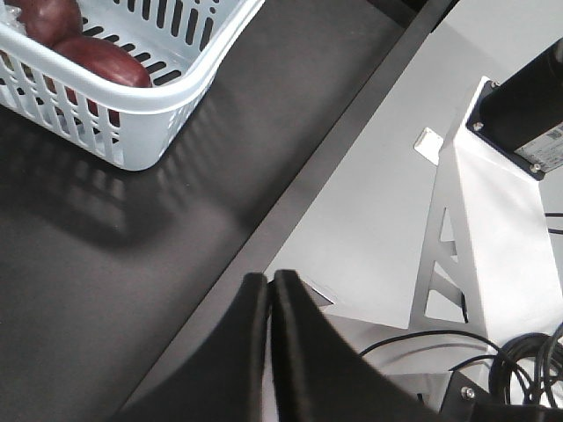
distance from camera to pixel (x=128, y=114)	11.6 in
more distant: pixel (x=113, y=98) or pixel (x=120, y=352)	pixel (x=120, y=352)
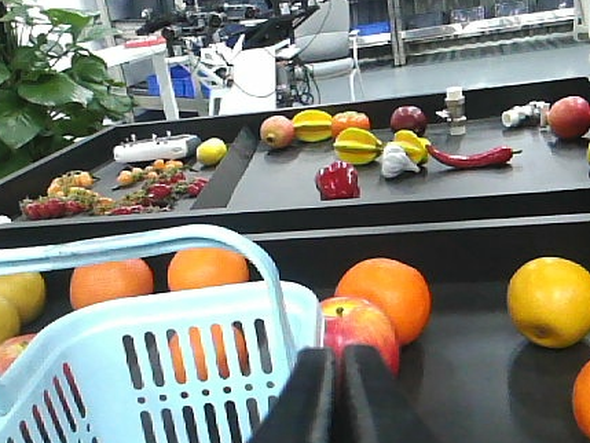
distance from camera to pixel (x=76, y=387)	20.1 in
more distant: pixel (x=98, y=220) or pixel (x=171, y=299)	pixel (x=98, y=220)
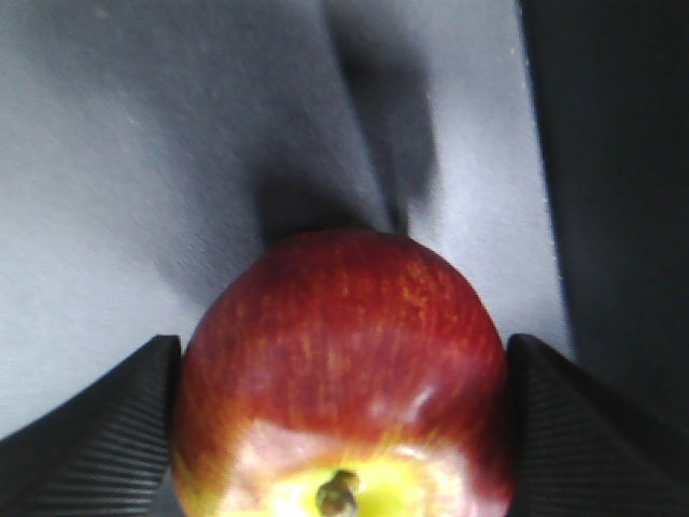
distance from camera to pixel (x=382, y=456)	3.8 in
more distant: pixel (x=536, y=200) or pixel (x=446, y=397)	pixel (x=536, y=200)
